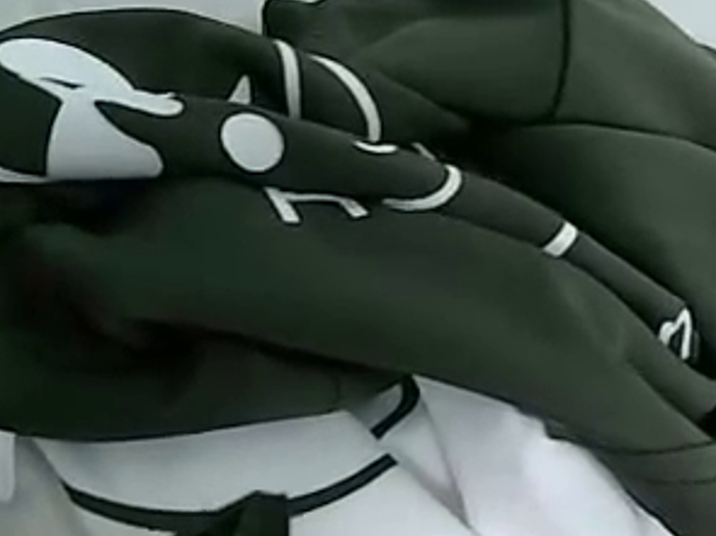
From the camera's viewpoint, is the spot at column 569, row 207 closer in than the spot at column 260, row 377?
no

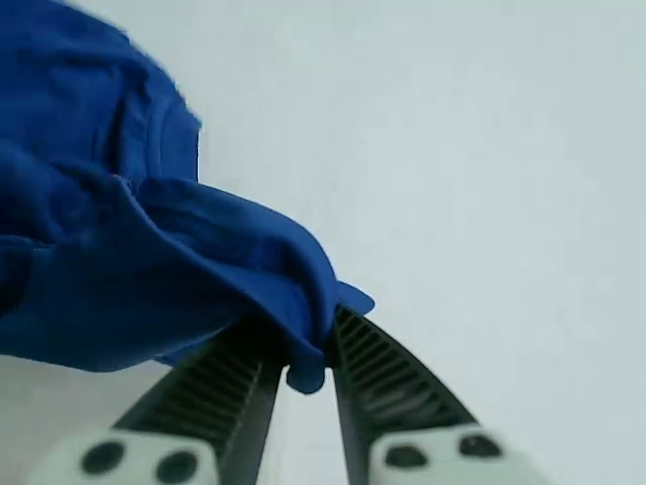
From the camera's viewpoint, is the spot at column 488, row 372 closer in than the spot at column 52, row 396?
no

